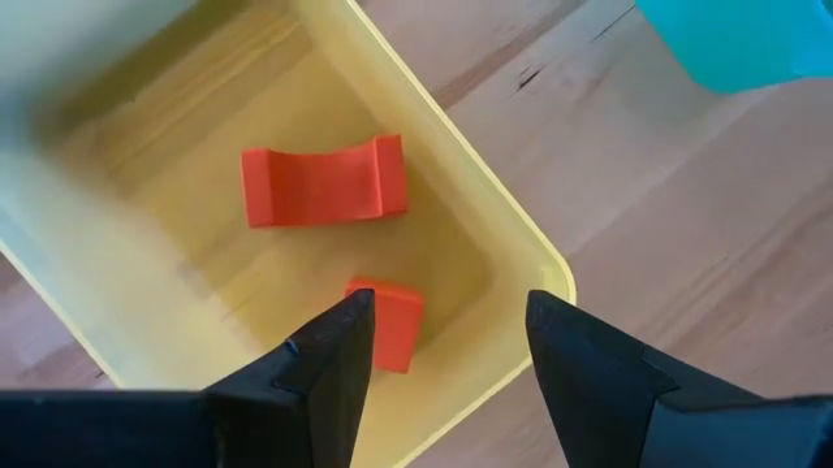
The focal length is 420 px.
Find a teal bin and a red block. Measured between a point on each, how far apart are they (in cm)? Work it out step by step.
Teal bin: at (747, 44), depth ≈ 15.9 cm
Red block: at (342, 186), depth ≈ 16.5 cm
Difference across the image ≈ 16.5 cm
Depth difference = 16.5 - 15.9 = 0.6 cm
Total distance = sqrt(difference across the image^2 + depth difference^2) = sqrt(16.5^2 + 0.6^2) = 16.5 cm
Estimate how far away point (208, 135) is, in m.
0.19
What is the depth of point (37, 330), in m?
0.18
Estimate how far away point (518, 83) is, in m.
0.19
